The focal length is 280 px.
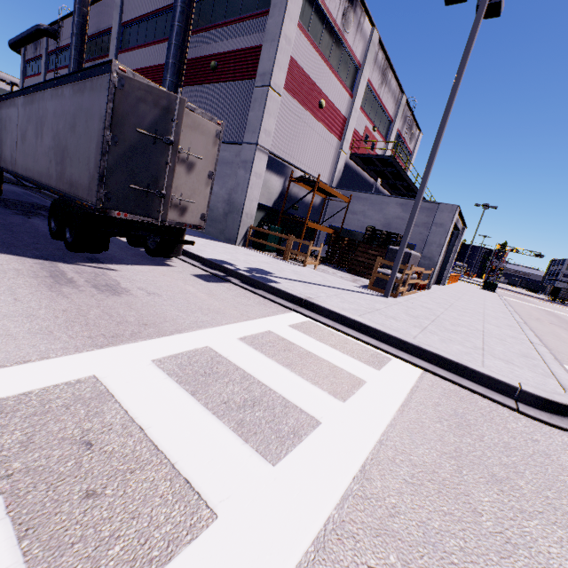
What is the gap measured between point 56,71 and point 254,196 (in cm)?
3023

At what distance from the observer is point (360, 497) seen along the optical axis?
7.25 feet

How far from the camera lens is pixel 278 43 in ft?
41.3

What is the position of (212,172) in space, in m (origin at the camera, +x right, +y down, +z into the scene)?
(-1.90, -2.96, 7.56)

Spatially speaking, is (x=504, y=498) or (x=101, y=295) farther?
(x=101, y=295)

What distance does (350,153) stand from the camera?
20781 mm

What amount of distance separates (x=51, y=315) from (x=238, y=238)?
1102cm

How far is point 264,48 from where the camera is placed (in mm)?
12992

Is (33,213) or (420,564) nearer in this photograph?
(420,564)

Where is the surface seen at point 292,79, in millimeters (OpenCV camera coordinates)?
(420, -10203, 14164)

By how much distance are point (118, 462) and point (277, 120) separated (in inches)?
610

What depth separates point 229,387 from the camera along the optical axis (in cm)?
317

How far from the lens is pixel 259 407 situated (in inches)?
116

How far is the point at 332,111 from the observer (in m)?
17.6

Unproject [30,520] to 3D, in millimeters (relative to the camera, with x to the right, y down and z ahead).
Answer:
(-1386, 1294, 1554)

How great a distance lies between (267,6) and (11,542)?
18541mm

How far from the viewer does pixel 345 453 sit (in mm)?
2619

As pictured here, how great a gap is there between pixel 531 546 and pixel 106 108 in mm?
8196

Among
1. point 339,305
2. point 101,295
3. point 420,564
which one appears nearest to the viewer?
point 420,564

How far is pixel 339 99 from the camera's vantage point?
58.4 feet

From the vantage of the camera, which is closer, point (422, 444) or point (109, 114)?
point (422, 444)

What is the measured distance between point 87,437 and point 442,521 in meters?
2.78

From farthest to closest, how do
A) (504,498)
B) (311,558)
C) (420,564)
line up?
(504,498), (420,564), (311,558)
